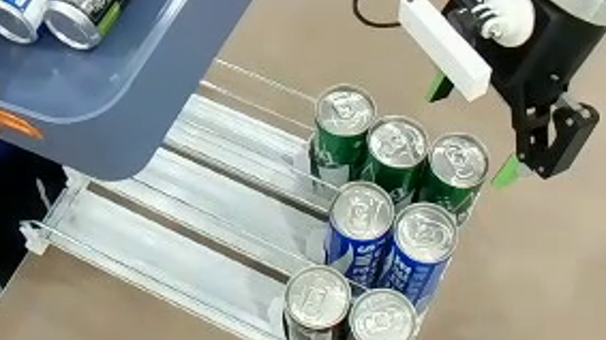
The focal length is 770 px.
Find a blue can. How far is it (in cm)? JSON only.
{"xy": [365, 210], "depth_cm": 59.6}
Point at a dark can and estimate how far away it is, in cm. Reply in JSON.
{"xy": [315, 294], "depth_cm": 59.0}
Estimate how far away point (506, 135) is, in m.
0.774
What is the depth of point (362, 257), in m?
0.616
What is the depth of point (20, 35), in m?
0.579
